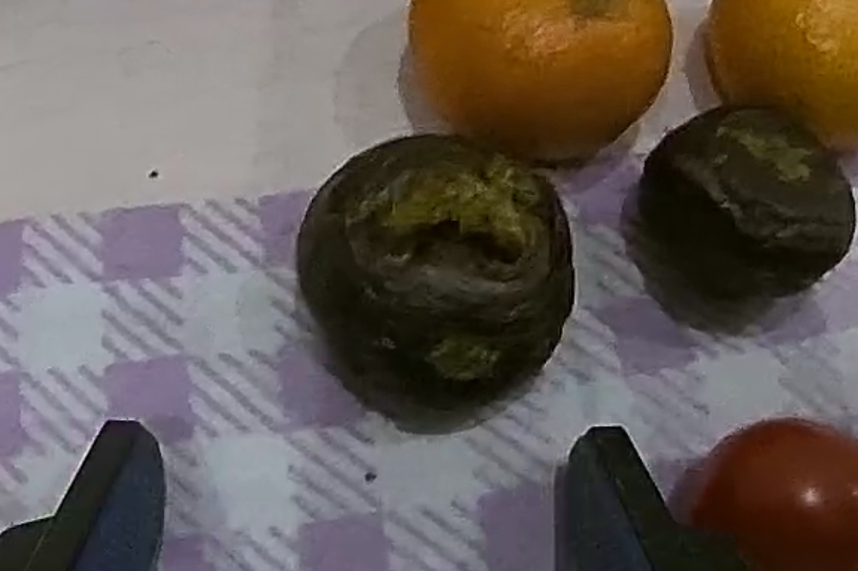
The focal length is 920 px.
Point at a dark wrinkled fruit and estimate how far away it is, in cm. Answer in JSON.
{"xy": [433, 248], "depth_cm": 11.8}
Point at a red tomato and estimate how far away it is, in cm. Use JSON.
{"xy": [799, 497], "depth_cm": 10.4}
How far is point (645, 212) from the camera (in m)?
0.14
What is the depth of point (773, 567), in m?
0.10
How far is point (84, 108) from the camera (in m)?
0.16
